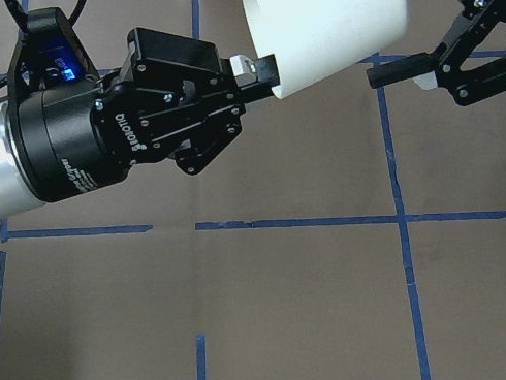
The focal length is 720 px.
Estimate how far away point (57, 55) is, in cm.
51.4
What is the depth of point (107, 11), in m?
1.03
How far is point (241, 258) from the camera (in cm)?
86.4
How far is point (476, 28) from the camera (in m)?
0.41
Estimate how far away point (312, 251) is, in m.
0.86
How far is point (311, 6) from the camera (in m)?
0.40
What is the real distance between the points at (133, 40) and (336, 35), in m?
0.12
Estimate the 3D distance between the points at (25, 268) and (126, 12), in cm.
41.0
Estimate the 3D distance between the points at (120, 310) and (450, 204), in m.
0.42
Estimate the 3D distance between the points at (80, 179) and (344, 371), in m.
0.45
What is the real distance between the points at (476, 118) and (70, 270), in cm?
54.8
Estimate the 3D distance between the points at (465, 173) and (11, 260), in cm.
56.9
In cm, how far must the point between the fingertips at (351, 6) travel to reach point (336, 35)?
3.3
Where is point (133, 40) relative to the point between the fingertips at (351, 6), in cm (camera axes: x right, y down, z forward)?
-13.0, 2.0, 0.2
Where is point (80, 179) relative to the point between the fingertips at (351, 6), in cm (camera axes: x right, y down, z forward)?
-16.8, 9.9, 4.3
